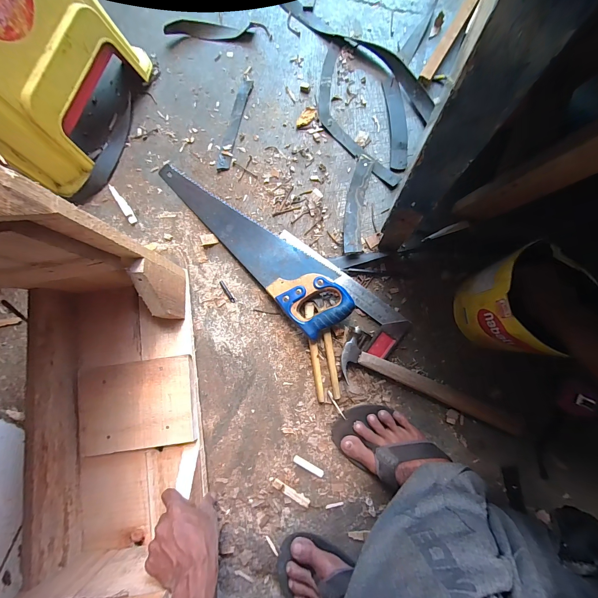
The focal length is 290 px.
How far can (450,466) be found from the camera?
0.403 metres

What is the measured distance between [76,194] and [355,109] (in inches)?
23.52

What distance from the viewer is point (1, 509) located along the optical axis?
526 millimetres

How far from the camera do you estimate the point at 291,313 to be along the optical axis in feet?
1.730

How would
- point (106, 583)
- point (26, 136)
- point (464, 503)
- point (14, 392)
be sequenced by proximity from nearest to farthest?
point (464, 503) < point (106, 583) < point (26, 136) < point (14, 392)

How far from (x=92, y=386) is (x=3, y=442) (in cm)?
21.2

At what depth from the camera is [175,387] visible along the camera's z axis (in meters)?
0.515

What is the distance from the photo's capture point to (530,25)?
18.5cm

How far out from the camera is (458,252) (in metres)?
0.555

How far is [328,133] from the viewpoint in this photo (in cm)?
60.6

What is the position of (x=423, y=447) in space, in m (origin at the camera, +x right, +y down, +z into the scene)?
(0.208, 0.247, 0.488)

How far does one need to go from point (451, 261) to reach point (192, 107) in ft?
2.077

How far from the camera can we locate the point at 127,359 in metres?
0.535

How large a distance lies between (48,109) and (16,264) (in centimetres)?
31.4

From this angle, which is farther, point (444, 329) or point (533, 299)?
point (444, 329)

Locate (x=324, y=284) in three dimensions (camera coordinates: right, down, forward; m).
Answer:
(0.046, -0.027, 0.524)

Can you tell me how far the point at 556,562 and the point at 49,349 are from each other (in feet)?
2.319

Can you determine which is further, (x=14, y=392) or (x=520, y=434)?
(x=14, y=392)

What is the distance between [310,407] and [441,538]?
0.327m

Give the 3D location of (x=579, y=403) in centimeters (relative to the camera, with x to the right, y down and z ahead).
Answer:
(46.4, 17.3, 48.4)

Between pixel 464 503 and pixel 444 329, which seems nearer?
pixel 464 503

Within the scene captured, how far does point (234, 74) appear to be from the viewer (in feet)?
2.106

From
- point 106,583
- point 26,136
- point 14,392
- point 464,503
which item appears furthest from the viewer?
point 14,392
